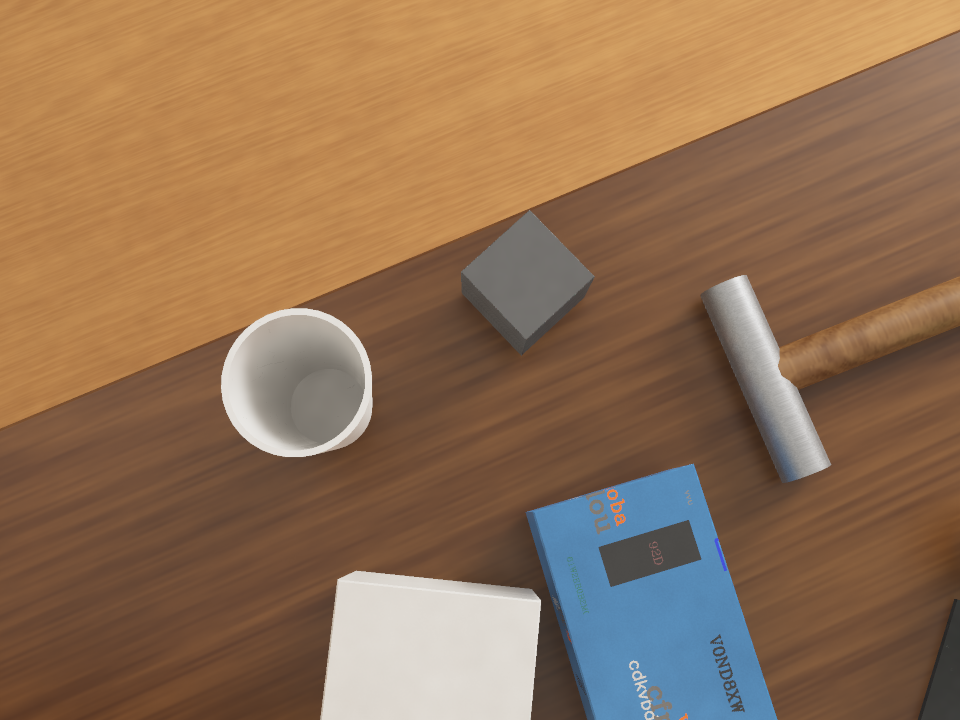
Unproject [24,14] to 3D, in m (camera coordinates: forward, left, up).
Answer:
(1.370, 0.647, 0.490)

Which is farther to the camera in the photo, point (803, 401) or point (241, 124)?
point (241, 124)

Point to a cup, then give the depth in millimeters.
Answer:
(298, 384), 526 millimeters

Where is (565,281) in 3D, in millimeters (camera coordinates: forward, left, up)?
(491, -44, 40)

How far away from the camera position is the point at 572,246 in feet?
1.78

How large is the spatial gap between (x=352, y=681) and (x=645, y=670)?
0.442 feet

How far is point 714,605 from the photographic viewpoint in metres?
0.45

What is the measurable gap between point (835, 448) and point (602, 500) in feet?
0.50

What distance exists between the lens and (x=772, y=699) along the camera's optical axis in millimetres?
506

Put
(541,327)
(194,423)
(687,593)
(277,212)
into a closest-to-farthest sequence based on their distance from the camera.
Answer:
(687,593) → (541,327) → (194,423) → (277,212)

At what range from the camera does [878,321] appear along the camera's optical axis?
51.4 centimetres

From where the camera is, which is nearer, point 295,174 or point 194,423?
point 194,423

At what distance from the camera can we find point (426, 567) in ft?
1.69

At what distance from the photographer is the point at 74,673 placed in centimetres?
50.5

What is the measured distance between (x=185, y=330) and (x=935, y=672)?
1036mm

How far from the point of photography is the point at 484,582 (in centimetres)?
51.4

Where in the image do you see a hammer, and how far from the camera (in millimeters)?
(813, 359), 509 millimeters

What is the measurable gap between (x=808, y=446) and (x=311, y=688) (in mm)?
288

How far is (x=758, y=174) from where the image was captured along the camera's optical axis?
0.55 meters
